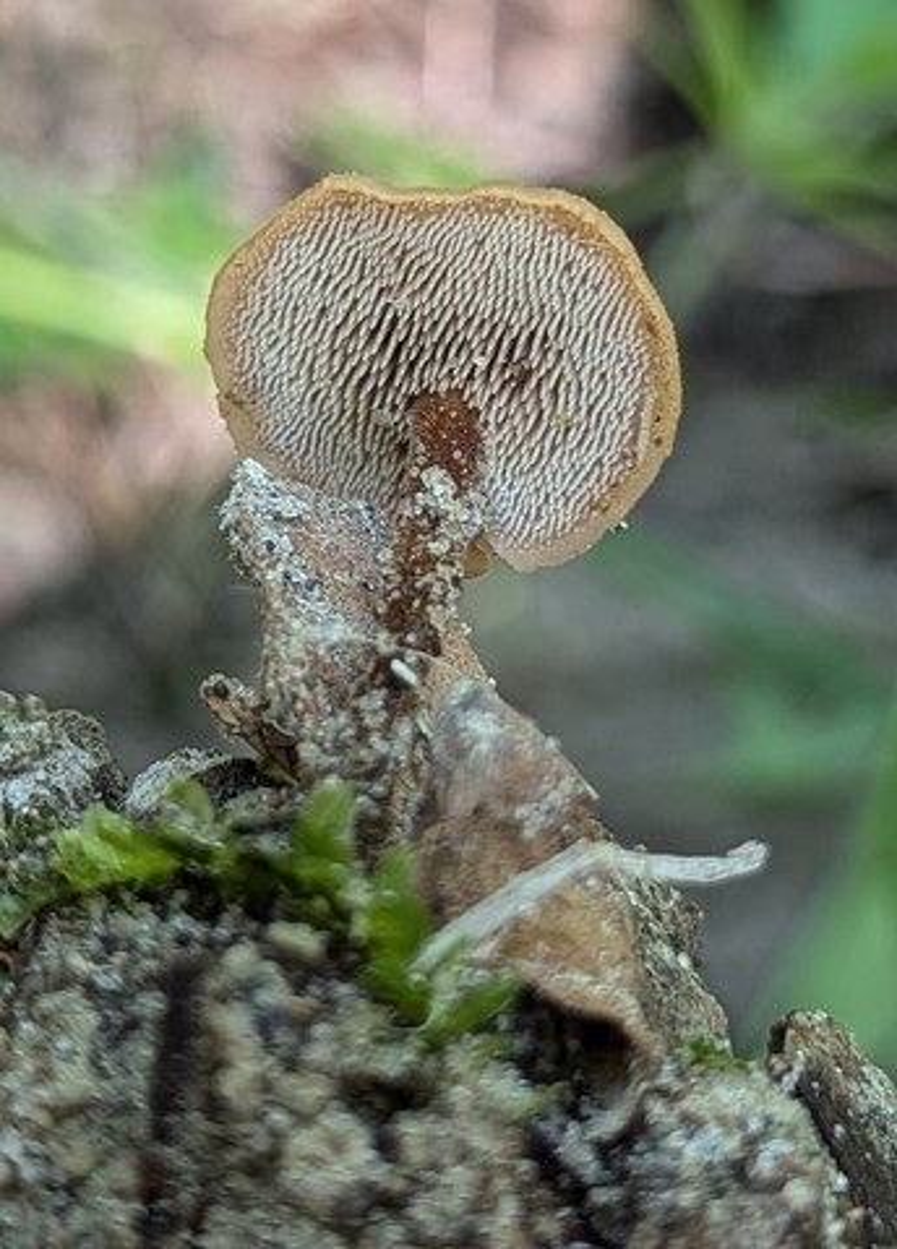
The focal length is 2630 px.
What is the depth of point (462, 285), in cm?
9.8
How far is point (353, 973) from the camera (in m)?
0.083
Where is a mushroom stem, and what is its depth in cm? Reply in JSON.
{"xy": [436, 520], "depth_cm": 10.0}
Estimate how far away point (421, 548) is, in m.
0.098
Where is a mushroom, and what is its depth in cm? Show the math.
Position in the image: (452, 358)
Opposite edges: (212, 290), (676, 421)
Apparent size = sqrt((676 - 212)^2 + (421 - 290)^2) = 482 px
True size: about 1.8 cm
Depth = focal length * true size / apparent size = 2630 * 1.8 / 482 = 9.8 cm
